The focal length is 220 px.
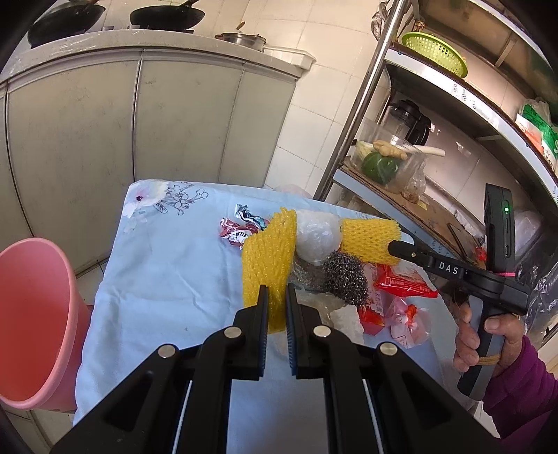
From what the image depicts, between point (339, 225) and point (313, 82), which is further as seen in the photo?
point (313, 82)

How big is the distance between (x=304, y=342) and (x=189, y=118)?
0.739 meters

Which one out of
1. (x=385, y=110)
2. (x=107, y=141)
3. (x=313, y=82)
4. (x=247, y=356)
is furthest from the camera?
(x=313, y=82)

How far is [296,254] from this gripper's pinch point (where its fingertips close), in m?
0.106

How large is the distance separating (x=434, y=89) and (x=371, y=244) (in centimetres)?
52.3

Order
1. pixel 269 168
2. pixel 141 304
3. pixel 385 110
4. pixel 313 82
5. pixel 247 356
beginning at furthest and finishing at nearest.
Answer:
pixel 269 168 → pixel 313 82 → pixel 385 110 → pixel 141 304 → pixel 247 356

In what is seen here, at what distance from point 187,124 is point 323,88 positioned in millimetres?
642

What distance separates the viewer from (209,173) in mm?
844

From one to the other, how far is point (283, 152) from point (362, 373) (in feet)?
3.791

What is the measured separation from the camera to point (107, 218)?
0.542 metres

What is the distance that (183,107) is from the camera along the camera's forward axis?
0.548 meters

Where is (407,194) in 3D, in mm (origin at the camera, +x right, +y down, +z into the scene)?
(380, -125, 537)

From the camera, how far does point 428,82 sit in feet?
1.087

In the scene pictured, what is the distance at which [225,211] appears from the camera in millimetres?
312

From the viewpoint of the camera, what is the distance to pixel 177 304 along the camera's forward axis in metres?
0.189

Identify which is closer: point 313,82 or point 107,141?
point 107,141

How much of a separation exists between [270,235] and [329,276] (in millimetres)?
115

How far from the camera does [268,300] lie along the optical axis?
0.352 feet

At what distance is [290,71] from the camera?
76.7cm

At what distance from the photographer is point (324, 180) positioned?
1.985 ft

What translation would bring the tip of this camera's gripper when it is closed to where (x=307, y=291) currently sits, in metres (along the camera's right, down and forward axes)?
(0.034, 0.026, 0.103)

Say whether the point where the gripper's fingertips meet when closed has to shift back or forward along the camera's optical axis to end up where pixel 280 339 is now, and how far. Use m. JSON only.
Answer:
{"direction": "forward", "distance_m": 0.067}

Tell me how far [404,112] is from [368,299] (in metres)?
0.688

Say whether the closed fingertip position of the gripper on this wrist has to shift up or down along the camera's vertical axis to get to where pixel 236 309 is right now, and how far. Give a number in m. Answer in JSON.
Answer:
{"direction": "down", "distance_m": 0.039}

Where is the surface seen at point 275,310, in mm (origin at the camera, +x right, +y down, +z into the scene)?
(-1, 41, 116)

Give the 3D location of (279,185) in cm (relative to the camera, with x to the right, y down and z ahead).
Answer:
(1.3, -29.4, 121.4)

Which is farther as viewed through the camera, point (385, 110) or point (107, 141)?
point (385, 110)
